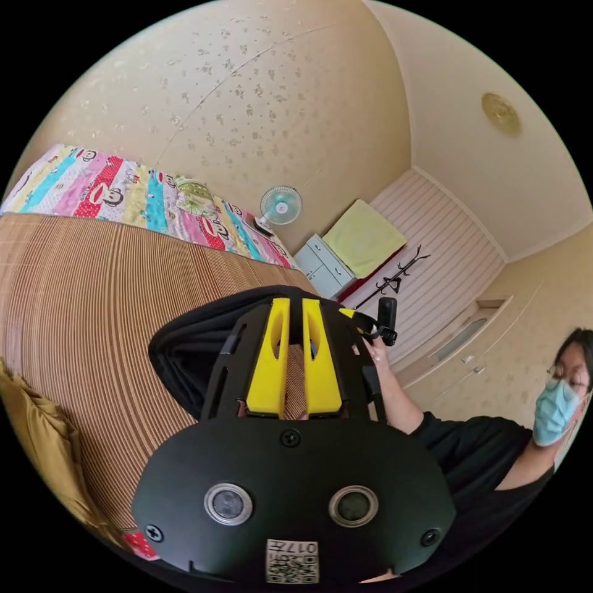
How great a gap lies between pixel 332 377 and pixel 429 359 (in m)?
2.83

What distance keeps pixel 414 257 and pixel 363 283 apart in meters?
0.93

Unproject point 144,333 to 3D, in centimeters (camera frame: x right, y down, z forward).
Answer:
(-39.5, 7.8, 33.1)

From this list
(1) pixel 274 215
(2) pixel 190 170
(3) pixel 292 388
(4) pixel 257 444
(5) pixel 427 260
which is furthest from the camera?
(5) pixel 427 260

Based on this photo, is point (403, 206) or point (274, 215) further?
point (403, 206)

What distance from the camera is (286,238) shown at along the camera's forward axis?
7.898 feet

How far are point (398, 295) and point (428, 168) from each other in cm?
240.3

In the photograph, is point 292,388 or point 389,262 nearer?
point 292,388

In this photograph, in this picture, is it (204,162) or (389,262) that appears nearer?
(204,162)

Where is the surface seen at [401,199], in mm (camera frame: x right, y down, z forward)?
(1765, -1799, 2405)

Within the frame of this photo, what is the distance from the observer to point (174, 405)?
283 millimetres

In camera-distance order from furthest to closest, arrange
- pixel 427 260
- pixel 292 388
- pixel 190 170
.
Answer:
1. pixel 427 260
2. pixel 190 170
3. pixel 292 388

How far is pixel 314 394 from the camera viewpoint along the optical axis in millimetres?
66

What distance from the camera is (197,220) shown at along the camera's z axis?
0.89 metres

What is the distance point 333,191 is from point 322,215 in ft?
1.34

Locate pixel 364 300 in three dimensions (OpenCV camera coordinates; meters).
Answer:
(1.023, -0.040, 2.681)

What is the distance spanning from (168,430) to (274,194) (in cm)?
172.4

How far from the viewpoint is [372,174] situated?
2114 mm

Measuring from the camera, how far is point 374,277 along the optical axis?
8.584 feet

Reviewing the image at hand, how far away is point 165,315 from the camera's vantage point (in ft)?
1.36

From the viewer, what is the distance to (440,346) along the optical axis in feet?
6.82

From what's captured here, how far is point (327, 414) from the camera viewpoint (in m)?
0.06

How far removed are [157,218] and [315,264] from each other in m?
2.24
